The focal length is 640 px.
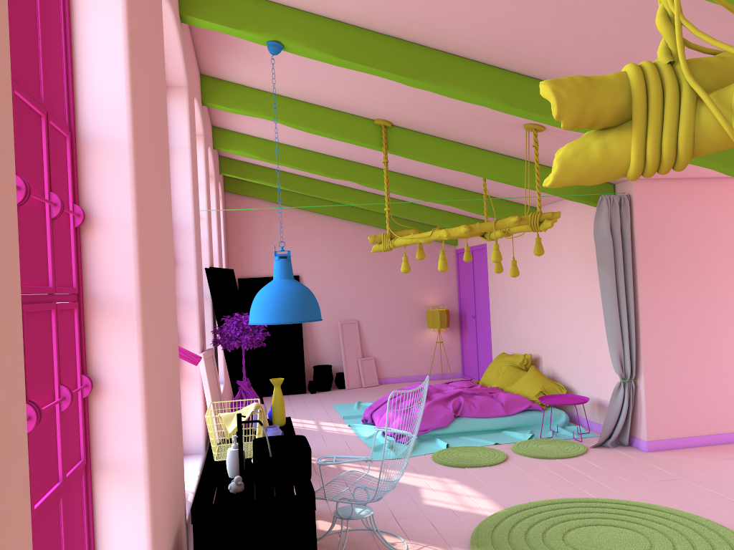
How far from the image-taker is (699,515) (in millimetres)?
4974

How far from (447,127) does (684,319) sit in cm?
334

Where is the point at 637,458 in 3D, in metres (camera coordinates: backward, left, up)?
(-6.58, -2.80, -1.83)

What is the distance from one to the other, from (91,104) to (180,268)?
104 inches

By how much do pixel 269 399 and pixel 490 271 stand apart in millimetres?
4495

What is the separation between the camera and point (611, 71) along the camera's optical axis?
4.45 m

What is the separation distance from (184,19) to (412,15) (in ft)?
5.21

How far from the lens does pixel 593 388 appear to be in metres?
7.84

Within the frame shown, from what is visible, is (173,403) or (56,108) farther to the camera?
(173,403)

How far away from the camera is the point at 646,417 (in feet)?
22.4

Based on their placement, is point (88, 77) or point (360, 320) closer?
point (88, 77)

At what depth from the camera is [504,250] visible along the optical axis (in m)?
10.4

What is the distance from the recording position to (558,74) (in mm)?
4687

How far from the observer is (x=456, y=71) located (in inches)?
185

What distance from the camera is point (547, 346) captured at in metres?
8.98

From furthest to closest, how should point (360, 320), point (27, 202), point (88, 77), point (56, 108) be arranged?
point (360, 320)
point (88, 77)
point (56, 108)
point (27, 202)

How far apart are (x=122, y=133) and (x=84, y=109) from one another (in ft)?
0.50

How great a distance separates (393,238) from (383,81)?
1724 millimetres

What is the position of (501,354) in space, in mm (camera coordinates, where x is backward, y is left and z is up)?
(-9952, -2104, -1125)

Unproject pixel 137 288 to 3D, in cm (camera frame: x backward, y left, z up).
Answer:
(-231, 83, -2)

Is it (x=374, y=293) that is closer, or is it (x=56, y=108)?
(x=56, y=108)

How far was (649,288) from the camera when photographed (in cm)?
684

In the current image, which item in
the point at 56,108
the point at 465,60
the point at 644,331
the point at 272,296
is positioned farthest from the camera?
the point at 644,331
